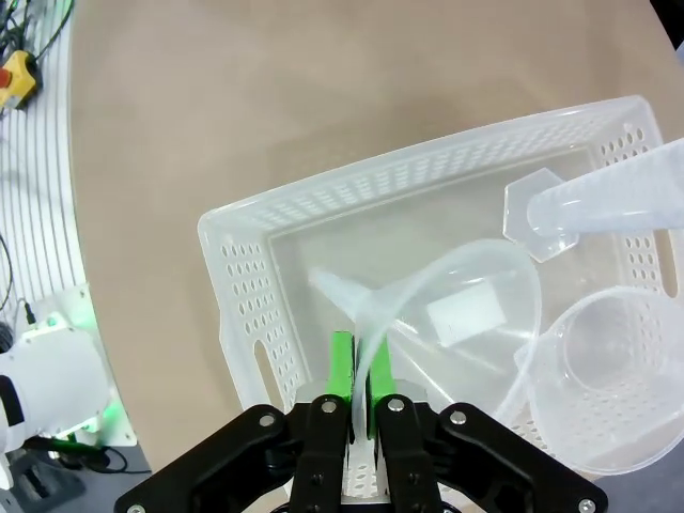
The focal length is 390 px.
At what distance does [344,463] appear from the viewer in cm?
8.2

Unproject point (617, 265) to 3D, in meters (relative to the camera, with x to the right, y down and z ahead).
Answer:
(0.209, 0.001, 0.244)

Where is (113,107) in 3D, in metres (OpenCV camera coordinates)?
(-0.215, -0.146, 0.296)

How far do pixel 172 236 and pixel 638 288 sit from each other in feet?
1.203

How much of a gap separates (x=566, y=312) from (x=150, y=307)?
33.1 cm

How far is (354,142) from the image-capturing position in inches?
10.59

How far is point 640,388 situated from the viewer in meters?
0.220

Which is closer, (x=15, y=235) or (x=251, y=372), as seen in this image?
(x=251, y=372)

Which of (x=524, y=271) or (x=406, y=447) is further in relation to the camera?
(x=524, y=271)

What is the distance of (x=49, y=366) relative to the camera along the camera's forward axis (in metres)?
0.372

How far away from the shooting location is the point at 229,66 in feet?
0.917

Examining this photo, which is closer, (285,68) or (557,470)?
(557,470)

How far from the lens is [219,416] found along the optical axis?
11.51 inches

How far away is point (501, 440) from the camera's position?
0.087m

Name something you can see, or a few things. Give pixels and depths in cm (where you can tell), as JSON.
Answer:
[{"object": "clear plastic funnel", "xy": [417, 300]}, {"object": "white perforated basket", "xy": [232, 293], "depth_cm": 21.6}]

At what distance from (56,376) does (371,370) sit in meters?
0.458

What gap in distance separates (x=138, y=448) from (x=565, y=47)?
0.681 meters

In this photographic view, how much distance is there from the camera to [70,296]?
1.482 ft
